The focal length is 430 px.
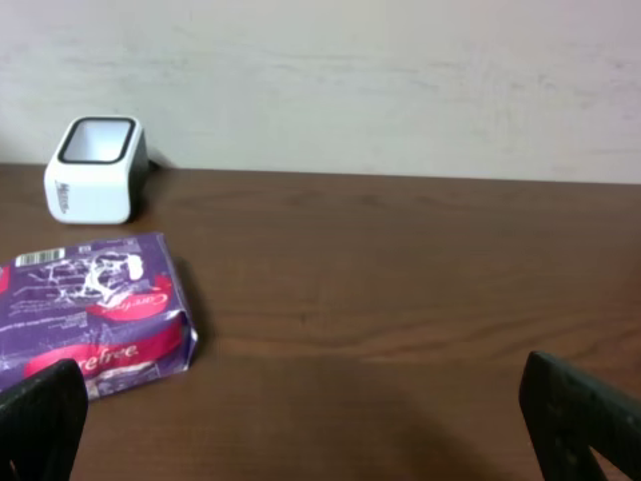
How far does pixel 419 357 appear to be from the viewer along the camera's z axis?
0.326 m

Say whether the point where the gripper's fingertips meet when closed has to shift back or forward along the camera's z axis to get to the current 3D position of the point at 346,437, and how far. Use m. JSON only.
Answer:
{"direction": "forward", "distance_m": 0.170}

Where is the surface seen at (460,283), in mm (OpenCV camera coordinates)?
(128, 40, 407)

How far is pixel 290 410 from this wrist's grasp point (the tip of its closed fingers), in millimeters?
198

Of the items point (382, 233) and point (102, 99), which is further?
point (102, 99)

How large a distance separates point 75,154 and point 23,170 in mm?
183

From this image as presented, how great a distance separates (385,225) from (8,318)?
363 millimetres

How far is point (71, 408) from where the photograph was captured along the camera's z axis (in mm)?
87

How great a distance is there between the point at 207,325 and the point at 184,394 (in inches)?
2.64

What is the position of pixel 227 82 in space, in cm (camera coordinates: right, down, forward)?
(-11.7, -19.9, 53.7)

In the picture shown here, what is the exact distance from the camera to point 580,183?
628 mm

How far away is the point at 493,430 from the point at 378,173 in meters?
0.399

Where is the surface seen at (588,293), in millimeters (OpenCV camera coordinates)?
(244, 48, 408)

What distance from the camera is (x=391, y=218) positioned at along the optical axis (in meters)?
0.510

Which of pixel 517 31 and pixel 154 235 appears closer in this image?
pixel 154 235

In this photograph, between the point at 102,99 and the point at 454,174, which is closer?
the point at 102,99

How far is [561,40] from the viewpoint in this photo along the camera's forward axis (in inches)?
21.05

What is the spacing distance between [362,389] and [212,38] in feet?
1.425

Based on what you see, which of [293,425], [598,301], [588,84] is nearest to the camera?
[293,425]

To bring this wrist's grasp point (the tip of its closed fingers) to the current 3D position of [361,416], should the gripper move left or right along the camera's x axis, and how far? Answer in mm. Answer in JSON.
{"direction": "right", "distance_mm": 32}

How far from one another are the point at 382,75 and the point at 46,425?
0.540 metres

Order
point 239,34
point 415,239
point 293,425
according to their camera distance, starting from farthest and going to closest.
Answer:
point 239,34 → point 415,239 → point 293,425

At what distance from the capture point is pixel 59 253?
307mm

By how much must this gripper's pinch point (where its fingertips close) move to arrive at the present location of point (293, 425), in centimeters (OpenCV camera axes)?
(-1.1, 8.1, 17.5)

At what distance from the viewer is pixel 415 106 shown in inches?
22.29

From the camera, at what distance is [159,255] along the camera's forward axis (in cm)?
31.5

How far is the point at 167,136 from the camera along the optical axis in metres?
0.571
